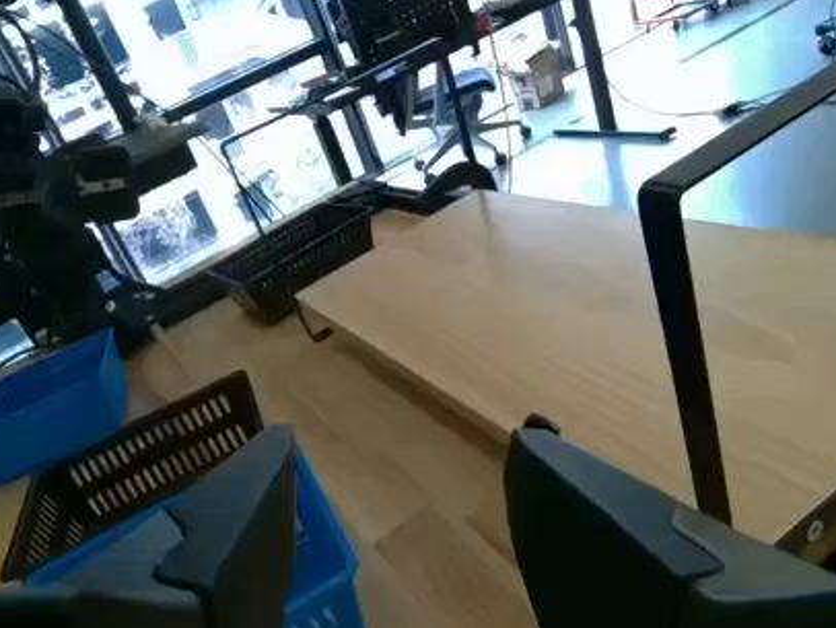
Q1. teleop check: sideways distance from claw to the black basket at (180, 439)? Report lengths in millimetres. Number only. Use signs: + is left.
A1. 116

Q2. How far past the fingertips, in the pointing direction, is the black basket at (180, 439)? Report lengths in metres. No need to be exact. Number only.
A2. 0.29

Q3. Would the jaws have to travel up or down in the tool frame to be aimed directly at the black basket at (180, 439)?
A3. down

